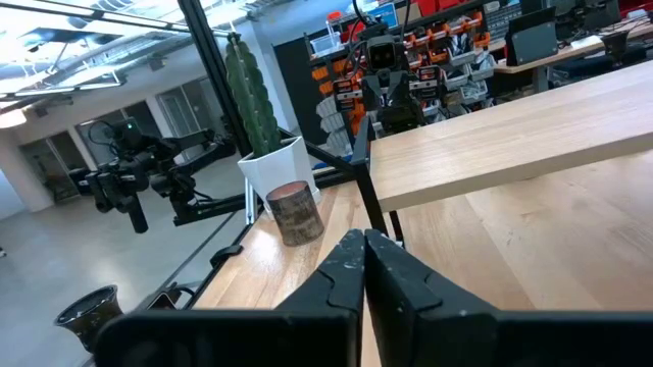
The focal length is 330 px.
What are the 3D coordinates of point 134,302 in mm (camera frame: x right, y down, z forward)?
(-1500, 902, 2539)

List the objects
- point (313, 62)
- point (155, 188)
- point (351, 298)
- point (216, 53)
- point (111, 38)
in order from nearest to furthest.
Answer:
point (351, 298) < point (216, 53) < point (155, 188) < point (313, 62) < point (111, 38)

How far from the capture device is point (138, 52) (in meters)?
4.688

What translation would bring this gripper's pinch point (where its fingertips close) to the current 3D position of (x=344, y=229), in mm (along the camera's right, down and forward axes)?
(16, 55, 444)

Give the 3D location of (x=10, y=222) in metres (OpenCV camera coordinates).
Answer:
(-4.389, 0.512, 4.541)

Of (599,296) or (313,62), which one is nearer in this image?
(599,296)

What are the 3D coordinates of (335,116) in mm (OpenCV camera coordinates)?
(61, -609, 2925)

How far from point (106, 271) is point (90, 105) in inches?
105.30

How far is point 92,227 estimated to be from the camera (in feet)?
15.215

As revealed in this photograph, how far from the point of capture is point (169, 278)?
8.450ft

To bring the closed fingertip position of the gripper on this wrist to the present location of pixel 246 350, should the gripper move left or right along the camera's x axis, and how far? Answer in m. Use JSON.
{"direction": "left", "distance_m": 0.020}

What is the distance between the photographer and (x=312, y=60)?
9.226 ft

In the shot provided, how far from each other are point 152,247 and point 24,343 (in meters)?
1.266

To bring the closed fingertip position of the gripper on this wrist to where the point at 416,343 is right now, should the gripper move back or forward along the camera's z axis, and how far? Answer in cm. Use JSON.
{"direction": "back", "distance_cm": 5.1}

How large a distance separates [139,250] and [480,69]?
3676mm

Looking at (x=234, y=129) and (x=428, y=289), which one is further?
(x=234, y=129)

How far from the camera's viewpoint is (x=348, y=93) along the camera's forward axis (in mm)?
588

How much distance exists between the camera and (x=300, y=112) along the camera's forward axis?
4.796 m

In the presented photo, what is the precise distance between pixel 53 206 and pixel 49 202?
76 millimetres

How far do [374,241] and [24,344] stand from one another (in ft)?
11.337

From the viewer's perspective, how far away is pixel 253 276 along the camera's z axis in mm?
503

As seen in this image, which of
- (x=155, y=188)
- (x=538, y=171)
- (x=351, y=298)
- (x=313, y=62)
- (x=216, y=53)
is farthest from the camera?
(x=313, y=62)

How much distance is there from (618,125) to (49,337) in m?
3.354

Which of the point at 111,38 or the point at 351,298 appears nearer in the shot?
the point at 351,298

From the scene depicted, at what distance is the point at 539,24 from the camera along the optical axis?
1965 mm

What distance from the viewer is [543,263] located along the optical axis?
13.27 inches

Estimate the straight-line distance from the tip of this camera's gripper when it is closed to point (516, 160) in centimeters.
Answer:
17.9
